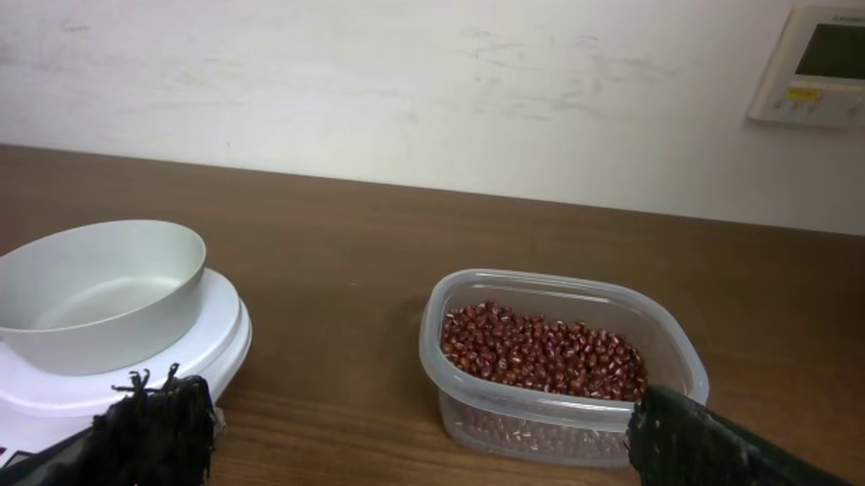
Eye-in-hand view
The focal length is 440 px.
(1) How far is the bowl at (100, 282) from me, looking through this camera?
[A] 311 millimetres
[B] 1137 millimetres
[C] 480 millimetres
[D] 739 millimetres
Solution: A
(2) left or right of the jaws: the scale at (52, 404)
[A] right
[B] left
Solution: B
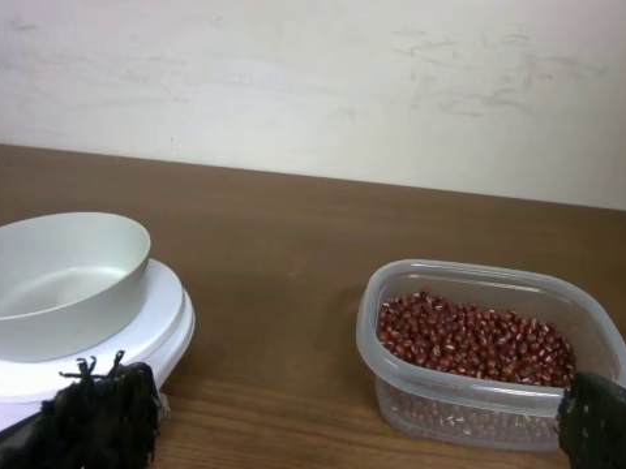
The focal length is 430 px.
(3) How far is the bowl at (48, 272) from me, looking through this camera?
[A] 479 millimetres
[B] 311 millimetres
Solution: B
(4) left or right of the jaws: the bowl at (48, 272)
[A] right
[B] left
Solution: B
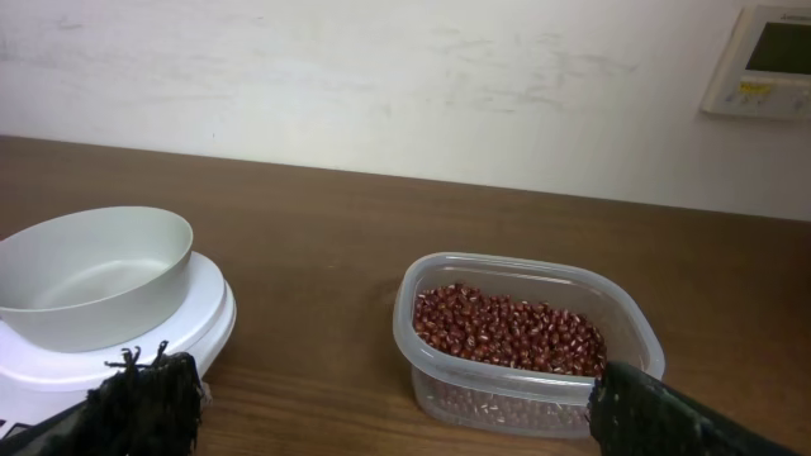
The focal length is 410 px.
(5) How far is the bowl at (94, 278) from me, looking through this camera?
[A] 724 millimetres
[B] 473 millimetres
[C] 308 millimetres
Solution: C
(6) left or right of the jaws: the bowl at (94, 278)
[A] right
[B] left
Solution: B
